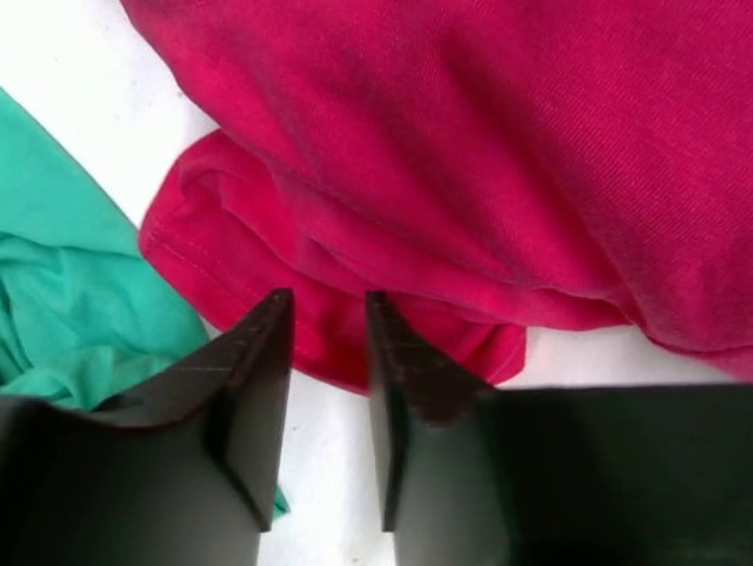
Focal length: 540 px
[request] Would cropping away the left half of the photo leave the part of the green garment at column 31, row 296 in it?
(A) no
(B) yes
[reply] A
[request] After a quarter turn to the right, which edge would the red cloth at column 499, row 113 be closer to, the bottom or top?
(A) bottom
(B) top
[reply] A
